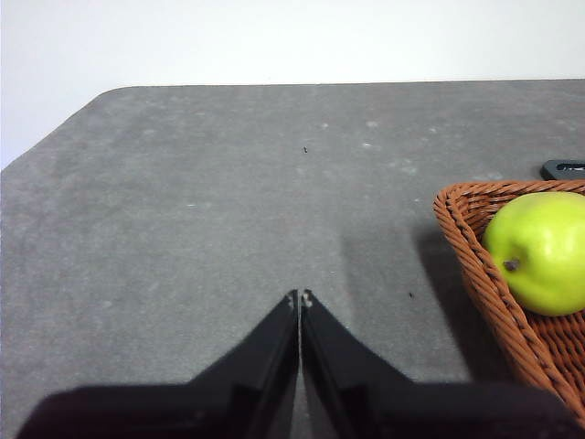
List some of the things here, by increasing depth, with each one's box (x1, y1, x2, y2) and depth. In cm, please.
- brown wicker basket: [434, 179, 585, 428]; 18.6 cm
- green apple: [483, 192, 585, 316]; 22.9 cm
- black plastic object: [541, 160, 585, 180]; 44.3 cm

